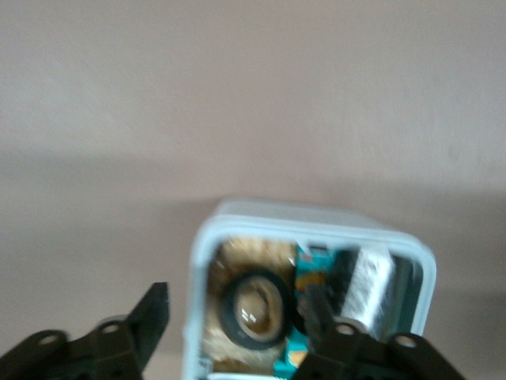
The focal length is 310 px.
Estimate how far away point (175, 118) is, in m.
0.287
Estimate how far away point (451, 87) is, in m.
0.285
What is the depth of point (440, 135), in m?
0.291
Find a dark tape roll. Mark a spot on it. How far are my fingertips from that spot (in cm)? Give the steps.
Where the fingertips would meet: pixel (236, 309), depth ≈ 16.4 cm
Dark tape roll: pixel (255, 306), depth ≈ 19.5 cm
Ahead = object depth - fingertip depth = 19.5 - 16.4 = 3.1 cm
Right of the fingertips ≈ 1.1 cm
Down from the fingertips ≈ 1.0 cm
Total distance = sqrt(ahead^2 + right^2 + down^2) = sqrt(3.1^2 + 1.1^2 + 1.0^2) = 3.4 cm
